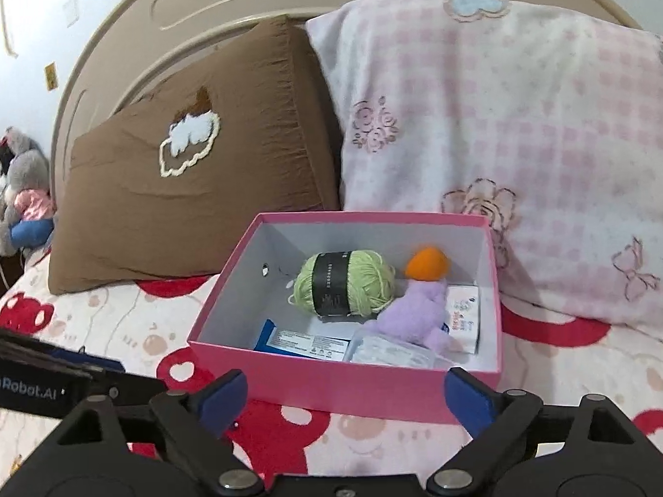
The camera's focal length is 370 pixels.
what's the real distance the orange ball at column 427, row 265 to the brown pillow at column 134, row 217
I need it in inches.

18.6 inches.

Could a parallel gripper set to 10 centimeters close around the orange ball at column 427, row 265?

Yes.

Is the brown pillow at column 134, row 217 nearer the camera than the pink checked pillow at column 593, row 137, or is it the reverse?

The pink checked pillow.

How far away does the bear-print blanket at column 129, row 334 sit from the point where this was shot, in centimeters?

49.4 centimeters.

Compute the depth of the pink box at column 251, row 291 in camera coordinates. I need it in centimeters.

44.8 centimeters.

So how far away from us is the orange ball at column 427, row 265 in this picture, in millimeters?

425 millimeters.

